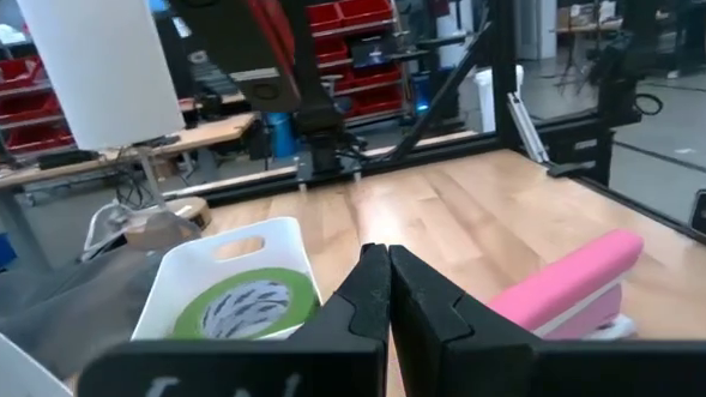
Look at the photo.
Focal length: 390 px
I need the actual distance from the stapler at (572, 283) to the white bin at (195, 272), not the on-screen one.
13.6 inches

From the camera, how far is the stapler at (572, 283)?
10.3 inches

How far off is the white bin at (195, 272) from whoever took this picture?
15.9 inches

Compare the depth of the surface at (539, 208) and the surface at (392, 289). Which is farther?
the surface at (539, 208)

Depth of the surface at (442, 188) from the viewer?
24.9 inches

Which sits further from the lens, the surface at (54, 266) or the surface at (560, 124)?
the surface at (54, 266)

